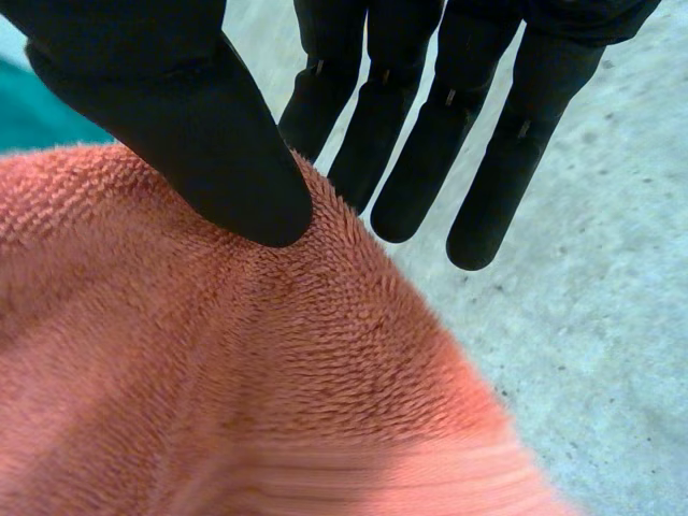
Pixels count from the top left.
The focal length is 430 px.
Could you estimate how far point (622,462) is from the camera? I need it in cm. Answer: Approximately 41.8 cm.
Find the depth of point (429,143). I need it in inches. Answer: 5.8 in or so.
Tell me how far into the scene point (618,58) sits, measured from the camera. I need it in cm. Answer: 44.7 cm from the camera.
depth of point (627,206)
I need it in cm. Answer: Point (627,206) sits about 42.9 cm away.
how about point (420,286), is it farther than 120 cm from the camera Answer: No
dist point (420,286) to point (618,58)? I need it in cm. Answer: I'd say 32.7 cm.
